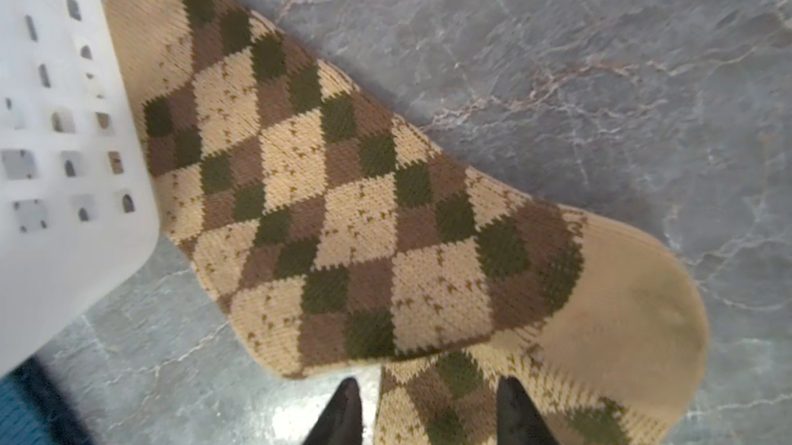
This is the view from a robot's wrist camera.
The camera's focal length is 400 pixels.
Operator: Can you confirm the jaws are lined up with the tan argyle sock at [361, 250] to within 12 millimetres?
Robot: No
Operator: What distance along the pointing axis separates the jaws from the tan argyle sock at [361, 250]?
Robot: 39 millimetres
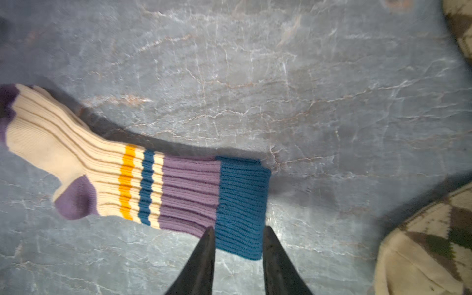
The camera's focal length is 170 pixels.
Operator: What distance along the pointing axis separates the jaws from the tan argyle sock at [425, 252]?
Robot: 9 millimetres
